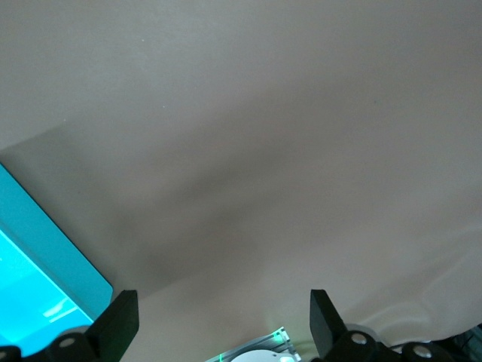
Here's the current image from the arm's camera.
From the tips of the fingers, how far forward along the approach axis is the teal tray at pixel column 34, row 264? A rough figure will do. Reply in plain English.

In the pointing direction, the distance still to close between the jaws and the teal tray at pixel column 34, row 264 is 23 cm.

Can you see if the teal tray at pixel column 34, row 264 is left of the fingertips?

Yes.

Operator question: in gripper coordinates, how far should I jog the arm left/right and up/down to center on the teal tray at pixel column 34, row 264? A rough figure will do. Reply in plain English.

The in-plane displacement from the gripper axis to the teal tray at pixel column 34, row 264 amounts to 28 cm to the left and 7 cm down.

